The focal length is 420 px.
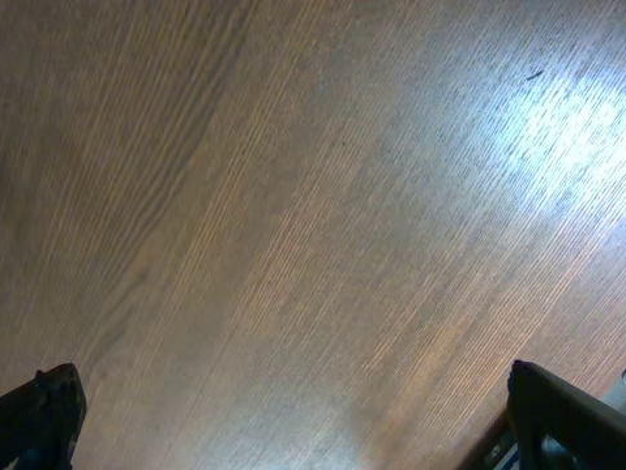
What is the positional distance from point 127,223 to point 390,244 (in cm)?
18.2

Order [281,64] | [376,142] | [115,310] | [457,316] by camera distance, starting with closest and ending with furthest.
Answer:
[281,64] → [376,142] → [115,310] → [457,316]

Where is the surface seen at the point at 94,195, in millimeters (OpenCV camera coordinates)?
(-145, -27, 272)

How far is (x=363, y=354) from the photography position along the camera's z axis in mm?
331

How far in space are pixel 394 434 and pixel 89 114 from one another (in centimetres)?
33.7

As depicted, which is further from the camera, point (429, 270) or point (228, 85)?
point (429, 270)

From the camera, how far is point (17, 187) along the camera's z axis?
0.872 feet

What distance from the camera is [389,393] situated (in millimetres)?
346

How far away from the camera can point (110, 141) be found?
26.1 centimetres

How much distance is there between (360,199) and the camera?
0.287 m

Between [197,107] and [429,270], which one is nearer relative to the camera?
[197,107]

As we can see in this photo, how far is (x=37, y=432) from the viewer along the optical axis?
0.253 feet

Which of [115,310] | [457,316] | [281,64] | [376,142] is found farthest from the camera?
[457,316]

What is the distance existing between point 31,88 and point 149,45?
0.078 m

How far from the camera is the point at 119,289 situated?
0.296 metres

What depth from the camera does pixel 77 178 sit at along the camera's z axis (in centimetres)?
26.7

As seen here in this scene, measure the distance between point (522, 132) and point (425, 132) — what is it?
0.207 feet

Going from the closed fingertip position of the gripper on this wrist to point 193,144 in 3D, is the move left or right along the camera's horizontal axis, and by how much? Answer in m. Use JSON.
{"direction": "left", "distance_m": 0.070}

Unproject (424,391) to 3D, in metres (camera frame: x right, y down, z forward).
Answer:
(0.089, 0.126, 0.347)

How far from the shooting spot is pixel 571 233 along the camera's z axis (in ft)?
1.010

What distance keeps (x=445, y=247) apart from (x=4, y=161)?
0.301m

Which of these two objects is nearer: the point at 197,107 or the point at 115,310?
the point at 197,107

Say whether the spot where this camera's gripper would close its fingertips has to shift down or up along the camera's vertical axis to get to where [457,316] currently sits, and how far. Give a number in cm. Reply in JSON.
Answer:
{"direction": "down", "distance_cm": 2.7}

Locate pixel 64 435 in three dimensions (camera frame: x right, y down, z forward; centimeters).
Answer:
(-5.3, 4.2, 8.6)

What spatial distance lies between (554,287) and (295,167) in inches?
8.35

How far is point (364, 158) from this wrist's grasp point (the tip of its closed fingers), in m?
0.205

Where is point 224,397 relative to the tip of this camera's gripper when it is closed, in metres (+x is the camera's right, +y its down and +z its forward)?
(-0.065, 0.096, 0.241)
